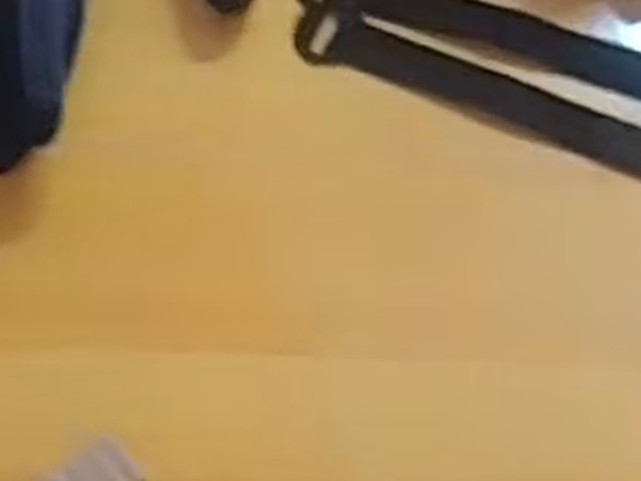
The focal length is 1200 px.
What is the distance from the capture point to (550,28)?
1.600 ft

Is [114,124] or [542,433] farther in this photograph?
[542,433]

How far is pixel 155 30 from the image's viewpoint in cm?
47.2

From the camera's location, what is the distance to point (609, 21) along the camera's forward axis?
48.2 centimetres

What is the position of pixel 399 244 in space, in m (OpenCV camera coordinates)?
(0.033, 0.002, 0.502)

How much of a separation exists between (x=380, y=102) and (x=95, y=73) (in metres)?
0.11

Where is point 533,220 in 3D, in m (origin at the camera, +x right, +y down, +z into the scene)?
(0.091, -0.008, 0.508)

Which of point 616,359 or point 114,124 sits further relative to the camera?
point 616,359

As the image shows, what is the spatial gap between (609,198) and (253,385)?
0.17m

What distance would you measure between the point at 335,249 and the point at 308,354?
0.04 m

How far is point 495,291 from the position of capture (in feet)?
1.69

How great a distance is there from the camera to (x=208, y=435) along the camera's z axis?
19.06 inches

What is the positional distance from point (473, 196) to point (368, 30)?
0.08 metres

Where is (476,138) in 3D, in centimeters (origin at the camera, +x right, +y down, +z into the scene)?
(6.5, -4.2, 49.6)

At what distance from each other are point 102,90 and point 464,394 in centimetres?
19.9

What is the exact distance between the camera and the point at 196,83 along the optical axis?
47.2cm

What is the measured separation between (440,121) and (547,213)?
0.06 meters

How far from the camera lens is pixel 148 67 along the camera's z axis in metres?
0.47

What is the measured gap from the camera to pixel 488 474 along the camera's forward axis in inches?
20.53

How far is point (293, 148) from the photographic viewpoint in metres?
0.48
